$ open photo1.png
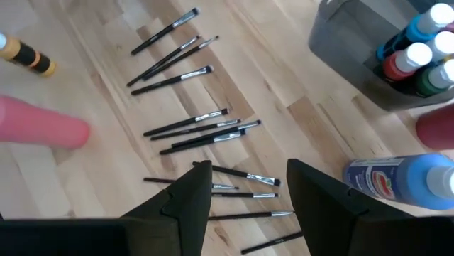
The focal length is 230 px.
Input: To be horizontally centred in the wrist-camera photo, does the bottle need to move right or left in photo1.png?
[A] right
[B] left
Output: A
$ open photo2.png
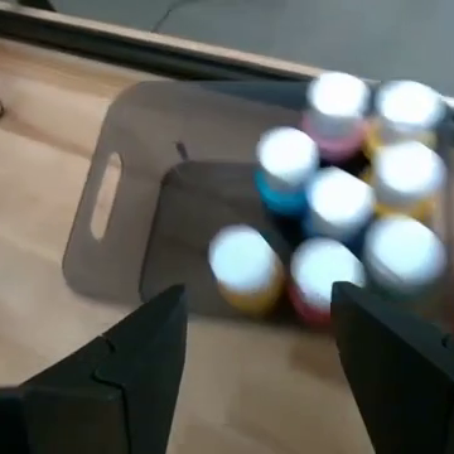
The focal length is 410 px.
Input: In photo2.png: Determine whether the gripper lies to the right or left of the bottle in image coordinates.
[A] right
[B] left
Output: B
